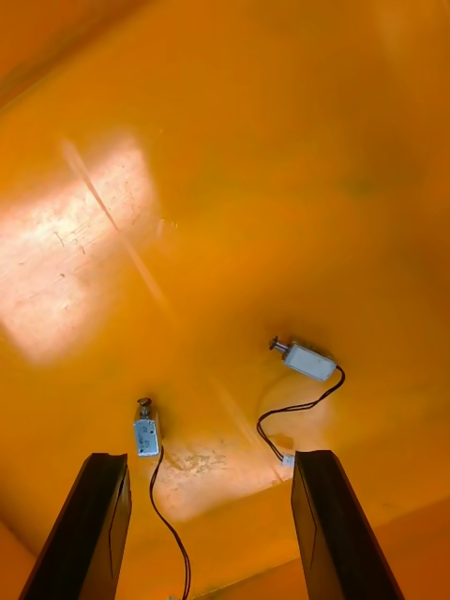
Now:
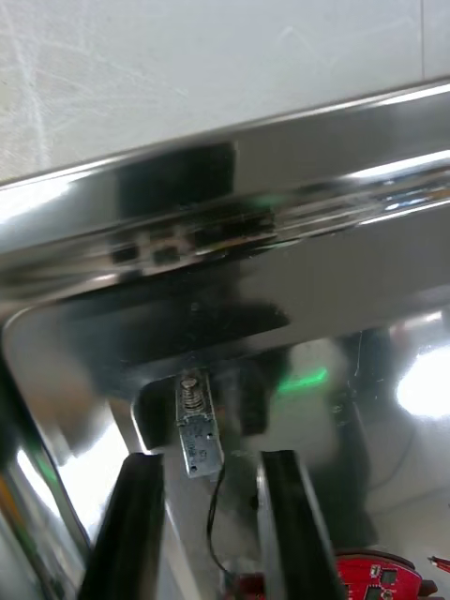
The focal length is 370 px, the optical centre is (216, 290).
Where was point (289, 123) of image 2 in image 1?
out of view
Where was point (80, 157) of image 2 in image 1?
out of view
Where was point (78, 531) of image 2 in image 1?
out of view
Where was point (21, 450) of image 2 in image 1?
out of view
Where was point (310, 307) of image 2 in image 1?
out of view
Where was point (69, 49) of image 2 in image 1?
out of view
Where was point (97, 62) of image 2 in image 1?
out of view
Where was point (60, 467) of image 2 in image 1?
out of view
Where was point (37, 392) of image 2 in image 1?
out of view
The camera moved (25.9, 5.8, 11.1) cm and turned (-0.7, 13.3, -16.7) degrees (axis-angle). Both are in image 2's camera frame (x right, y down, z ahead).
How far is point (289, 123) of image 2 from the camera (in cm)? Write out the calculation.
In image 1: out of view, so can't triangulate
Estimated depth ≈ 6.1 cm
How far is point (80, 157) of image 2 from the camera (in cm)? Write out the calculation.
In image 1: out of view, so can't triangulate
Estimated depth ≈ 8.9 cm
